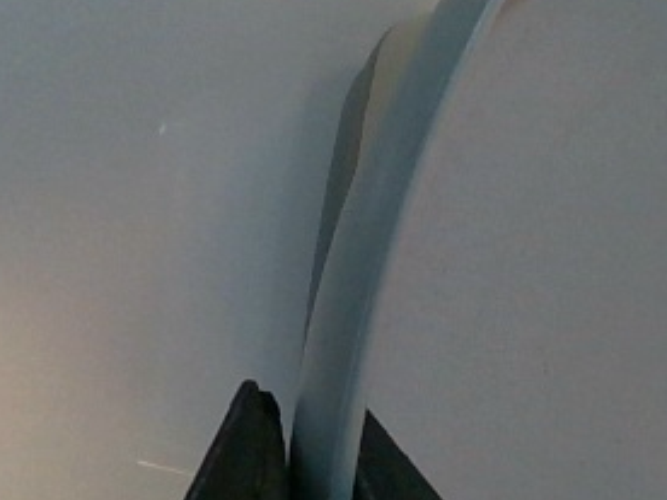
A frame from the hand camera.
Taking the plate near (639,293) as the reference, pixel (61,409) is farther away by 0.220 meters.
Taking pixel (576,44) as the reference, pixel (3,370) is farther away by 0.222 meters.
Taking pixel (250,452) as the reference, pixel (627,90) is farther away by 0.054 meters.
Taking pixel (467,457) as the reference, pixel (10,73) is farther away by 0.241 meters.
